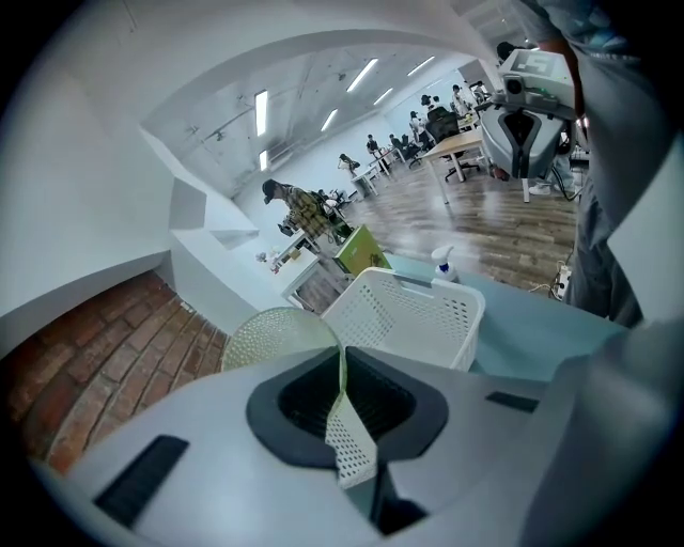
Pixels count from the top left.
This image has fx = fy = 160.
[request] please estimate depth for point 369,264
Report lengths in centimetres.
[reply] 52
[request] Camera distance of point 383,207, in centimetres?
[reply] 347
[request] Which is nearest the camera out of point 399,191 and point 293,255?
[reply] point 293,255
